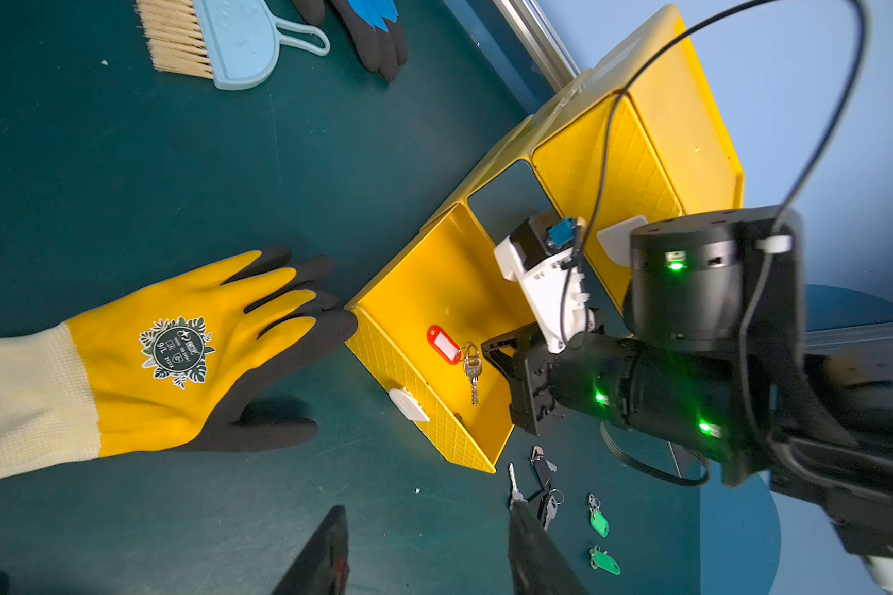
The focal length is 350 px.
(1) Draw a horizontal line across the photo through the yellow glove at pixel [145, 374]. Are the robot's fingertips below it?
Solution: yes
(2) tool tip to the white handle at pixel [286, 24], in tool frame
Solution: 13.1 centimeters to the left / 16.1 centimeters up / 33.0 centimeters forward
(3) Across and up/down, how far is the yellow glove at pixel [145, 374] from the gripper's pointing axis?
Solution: 16.5 centimeters to the left / 3.6 centimeters down
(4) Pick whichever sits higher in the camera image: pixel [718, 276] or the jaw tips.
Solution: pixel [718, 276]
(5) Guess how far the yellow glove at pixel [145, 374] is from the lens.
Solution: 20.1 centimeters
